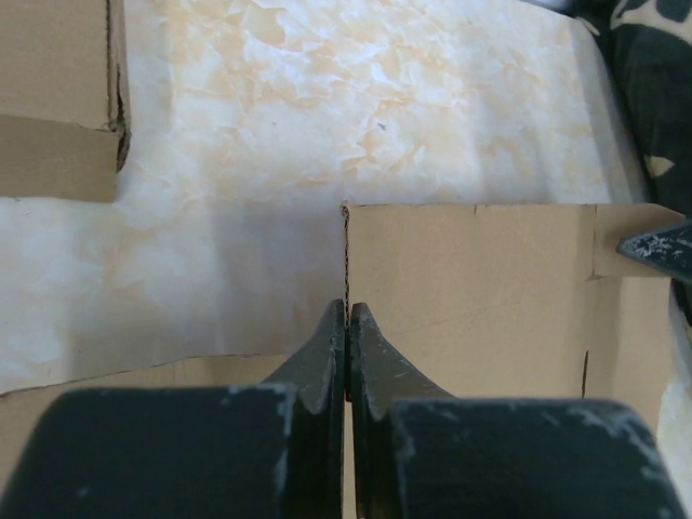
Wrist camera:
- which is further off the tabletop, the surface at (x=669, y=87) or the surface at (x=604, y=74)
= surface at (x=669, y=87)
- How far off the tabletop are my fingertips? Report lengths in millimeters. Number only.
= 105
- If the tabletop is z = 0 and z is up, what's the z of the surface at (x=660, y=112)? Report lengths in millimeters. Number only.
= 51
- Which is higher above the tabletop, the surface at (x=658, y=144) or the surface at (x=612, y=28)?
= surface at (x=658, y=144)
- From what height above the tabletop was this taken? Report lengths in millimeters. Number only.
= 234
